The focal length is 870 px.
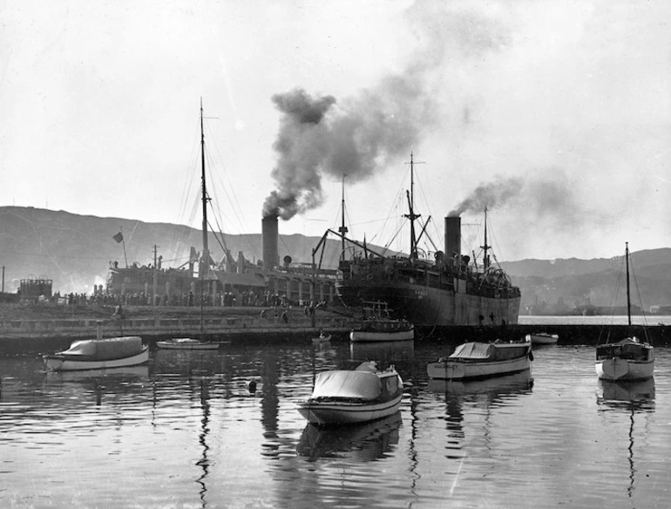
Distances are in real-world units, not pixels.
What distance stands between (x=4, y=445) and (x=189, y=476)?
971 cm

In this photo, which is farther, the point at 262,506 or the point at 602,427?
the point at 602,427

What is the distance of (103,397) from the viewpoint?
49562 millimetres

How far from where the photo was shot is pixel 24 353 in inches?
3142

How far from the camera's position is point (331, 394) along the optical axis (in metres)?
39.8

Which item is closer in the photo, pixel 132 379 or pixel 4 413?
pixel 4 413

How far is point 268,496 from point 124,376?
128 ft

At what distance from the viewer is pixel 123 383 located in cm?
5772

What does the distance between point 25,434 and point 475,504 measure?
2062cm

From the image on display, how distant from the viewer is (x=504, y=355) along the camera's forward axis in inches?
2586

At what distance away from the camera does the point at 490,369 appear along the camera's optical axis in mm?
63344

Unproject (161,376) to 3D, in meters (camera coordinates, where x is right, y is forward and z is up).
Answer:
(-12.49, 62.22, -8.74)

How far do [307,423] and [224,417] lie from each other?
14.7ft

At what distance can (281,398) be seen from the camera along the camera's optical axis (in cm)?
4912

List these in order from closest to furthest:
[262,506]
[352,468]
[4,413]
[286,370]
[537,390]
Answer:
[262,506] → [352,468] → [4,413] → [537,390] → [286,370]

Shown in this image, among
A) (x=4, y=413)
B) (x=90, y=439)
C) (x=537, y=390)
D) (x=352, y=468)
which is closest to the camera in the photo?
(x=352, y=468)

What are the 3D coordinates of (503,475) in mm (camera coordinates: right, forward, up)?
(5450, 28125, -7177)

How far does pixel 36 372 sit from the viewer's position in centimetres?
6341

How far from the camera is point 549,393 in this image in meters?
53.8

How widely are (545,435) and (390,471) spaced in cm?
1010

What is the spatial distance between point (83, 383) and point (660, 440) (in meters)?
37.6

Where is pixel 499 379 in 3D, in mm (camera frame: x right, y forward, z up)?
(11977, 63125, -9118)

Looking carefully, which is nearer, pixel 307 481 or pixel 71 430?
pixel 307 481
